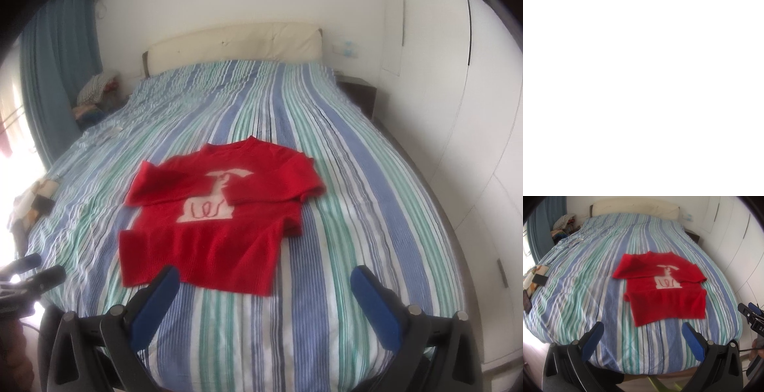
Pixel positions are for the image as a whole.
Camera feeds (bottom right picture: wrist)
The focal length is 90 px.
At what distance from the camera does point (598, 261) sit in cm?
45.2

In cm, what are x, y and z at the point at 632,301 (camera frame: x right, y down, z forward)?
(-2.9, 1.8, 29.2)

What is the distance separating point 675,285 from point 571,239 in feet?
4.05

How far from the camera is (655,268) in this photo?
0.44 metres

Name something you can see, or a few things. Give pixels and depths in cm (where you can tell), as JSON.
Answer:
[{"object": "red sweater", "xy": [663, 288], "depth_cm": 36.9}, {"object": "headboard", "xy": [634, 209]}, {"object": "striped bed", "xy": [586, 280], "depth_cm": 36.5}]

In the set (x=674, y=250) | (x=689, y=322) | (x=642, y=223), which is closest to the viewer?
(x=689, y=322)

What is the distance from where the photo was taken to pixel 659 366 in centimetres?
21.3

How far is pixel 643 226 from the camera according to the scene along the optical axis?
3.360ft

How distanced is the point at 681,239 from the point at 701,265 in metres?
0.48

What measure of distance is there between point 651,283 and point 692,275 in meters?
0.25

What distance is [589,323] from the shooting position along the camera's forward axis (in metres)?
0.26

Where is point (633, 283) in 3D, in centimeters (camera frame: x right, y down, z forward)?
(-3.4, -5.0, 37.4)

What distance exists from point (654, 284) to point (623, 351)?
0.28 metres

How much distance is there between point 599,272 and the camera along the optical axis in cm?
40.2

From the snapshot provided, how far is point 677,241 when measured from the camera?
72.5 centimetres

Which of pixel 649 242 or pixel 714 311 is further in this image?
pixel 649 242

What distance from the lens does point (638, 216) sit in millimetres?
1106

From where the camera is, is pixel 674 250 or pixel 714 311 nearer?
pixel 714 311
